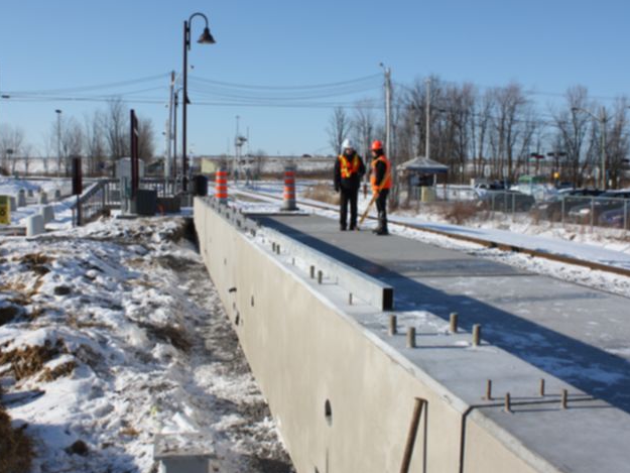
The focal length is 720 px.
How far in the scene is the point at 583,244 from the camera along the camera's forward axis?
1829 cm

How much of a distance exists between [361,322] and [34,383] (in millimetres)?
4523

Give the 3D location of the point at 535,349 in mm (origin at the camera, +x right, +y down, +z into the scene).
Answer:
(1593, 816, 5265)

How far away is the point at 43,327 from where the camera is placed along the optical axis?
825cm

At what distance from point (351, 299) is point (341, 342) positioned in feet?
1.68

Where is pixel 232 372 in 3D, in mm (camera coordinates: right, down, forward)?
(-969, 1592, 8382)

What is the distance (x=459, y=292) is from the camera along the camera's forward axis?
7.67m

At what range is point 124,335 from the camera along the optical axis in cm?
879

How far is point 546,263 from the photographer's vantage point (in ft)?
39.8

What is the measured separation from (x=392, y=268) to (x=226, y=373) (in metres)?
2.52

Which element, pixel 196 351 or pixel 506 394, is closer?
pixel 506 394

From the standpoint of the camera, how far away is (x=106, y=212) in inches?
1166

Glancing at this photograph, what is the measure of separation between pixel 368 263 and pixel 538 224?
16.1 m

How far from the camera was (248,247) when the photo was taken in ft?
26.9

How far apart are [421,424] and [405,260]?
7.23 meters

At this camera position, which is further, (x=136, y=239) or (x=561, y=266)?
(x=136, y=239)

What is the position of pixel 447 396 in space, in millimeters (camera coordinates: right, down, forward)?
(492, 598, 2706)

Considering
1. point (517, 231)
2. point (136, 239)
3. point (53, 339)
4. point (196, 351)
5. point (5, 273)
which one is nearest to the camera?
point (53, 339)

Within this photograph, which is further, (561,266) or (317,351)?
(561,266)

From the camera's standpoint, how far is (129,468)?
546cm

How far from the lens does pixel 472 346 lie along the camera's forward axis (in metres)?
3.49

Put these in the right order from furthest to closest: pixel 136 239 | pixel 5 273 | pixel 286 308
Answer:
pixel 136 239, pixel 5 273, pixel 286 308

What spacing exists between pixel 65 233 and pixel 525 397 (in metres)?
19.8
